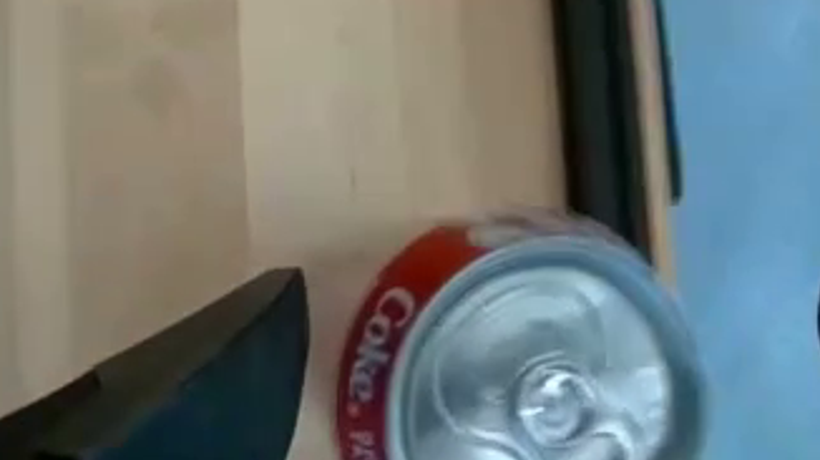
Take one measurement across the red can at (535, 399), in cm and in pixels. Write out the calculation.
Physical size ≈ 5.7 cm
Endpoints: (338, 399), (700, 399)
Size in pixels = 700 − 338 = 362 px
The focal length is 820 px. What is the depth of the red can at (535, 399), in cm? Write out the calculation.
Distance from the camera = focal length × physical size ÷ size in pixels = 820 × 5.7 ÷ 362 = 12.9 cm
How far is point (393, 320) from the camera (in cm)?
12.3
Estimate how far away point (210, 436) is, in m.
0.080
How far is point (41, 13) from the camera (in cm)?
21.8
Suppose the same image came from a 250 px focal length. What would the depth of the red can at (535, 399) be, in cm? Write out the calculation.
Distance from the camera = focal length × physical size ÷ size in pixels = 250 × 5.7 ÷ 362 = 3.9 cm
